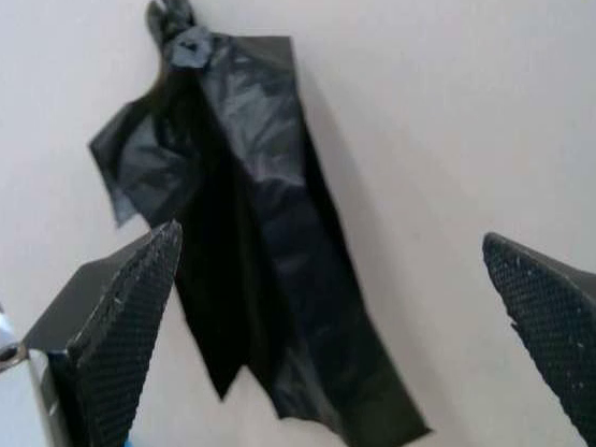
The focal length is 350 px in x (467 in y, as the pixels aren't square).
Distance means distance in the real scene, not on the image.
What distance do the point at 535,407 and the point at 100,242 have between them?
0.741m

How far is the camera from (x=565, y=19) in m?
0.415

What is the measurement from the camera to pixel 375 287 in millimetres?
540

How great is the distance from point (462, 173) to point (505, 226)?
3.17 inches

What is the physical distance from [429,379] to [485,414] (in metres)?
0.095

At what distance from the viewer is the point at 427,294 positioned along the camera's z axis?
528 millimetres

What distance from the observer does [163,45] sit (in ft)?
1.508

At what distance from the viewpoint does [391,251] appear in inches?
20.62

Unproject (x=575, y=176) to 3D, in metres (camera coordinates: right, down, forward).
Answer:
(0.351, -0.044, 0.449)

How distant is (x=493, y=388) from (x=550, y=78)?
339 millimetres

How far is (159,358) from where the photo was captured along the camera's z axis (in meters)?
0.684

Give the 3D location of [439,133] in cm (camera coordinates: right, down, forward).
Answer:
(19.0, -9.0, 47.3)

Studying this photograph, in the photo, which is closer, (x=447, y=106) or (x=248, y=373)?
(x=447, y=106)

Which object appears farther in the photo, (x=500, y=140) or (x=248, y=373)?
(x=248, y=373)

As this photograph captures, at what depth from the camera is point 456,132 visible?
46.8cm

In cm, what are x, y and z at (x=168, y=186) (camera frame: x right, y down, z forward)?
(-17.3, -3.7, 45.5)

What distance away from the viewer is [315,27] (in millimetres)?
477

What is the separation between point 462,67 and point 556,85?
0.110 meters

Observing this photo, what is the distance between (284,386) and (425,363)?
22.9cm

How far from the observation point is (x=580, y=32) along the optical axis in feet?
1.360

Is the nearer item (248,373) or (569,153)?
(569,153)
